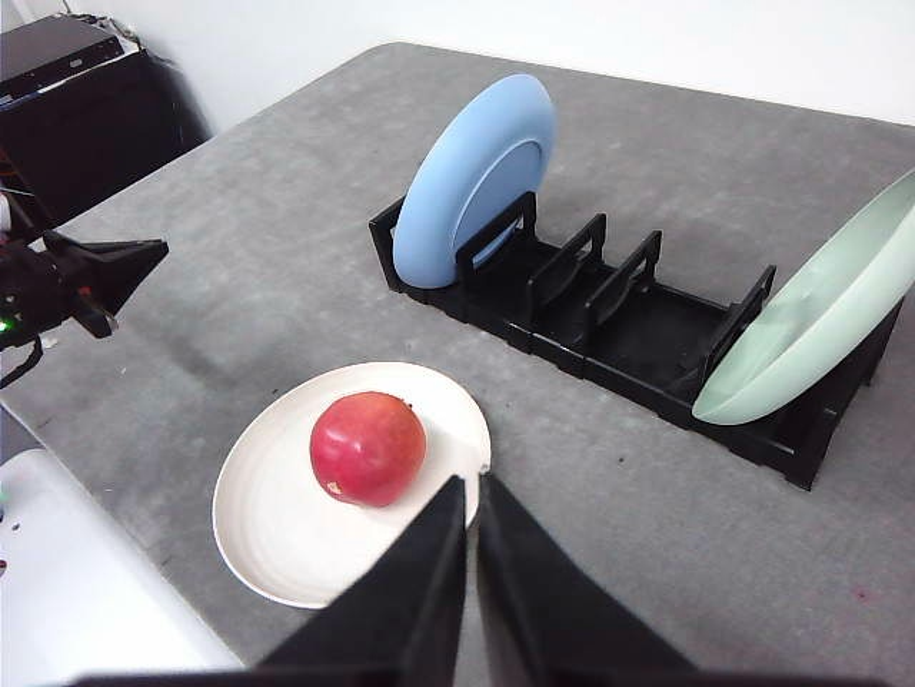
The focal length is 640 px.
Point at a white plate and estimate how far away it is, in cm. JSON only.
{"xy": [296, 544], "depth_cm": 44.9}
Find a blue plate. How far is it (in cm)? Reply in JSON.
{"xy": [491, 156], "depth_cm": 48.2}
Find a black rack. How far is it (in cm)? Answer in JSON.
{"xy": [646, 339], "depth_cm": 52.8}
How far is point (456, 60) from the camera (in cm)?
100.6
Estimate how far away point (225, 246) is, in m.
0.738
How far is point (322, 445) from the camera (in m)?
0.429
